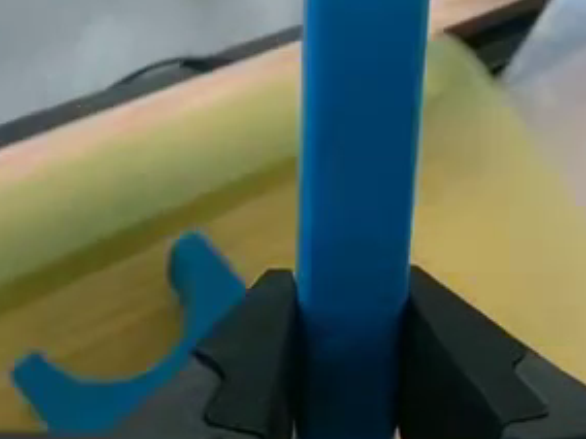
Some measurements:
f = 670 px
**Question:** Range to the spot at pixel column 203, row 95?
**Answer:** 179 mm

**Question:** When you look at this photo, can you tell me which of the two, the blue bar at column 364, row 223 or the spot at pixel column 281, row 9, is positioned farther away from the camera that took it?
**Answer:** the spot at pixel column 281, row 9

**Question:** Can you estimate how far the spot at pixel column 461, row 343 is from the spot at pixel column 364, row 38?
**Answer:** 39 mm

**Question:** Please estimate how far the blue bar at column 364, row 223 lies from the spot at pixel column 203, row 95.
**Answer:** 103 mm

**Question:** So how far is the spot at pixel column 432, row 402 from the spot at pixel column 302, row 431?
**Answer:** 22 mm

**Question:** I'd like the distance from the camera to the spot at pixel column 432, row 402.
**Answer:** 78 mm

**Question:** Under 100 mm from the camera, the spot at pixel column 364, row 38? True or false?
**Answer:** true

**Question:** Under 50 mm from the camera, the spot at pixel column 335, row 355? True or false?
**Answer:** false

